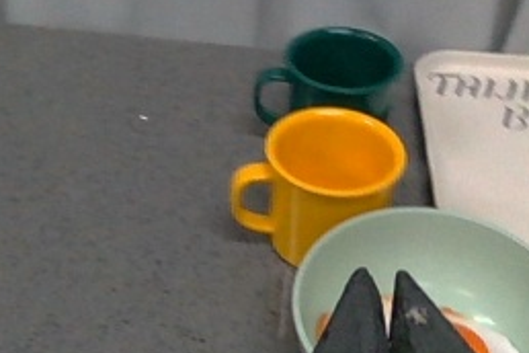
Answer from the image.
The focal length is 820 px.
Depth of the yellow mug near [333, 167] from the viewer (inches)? 18.9
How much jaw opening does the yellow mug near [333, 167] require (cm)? 9.0
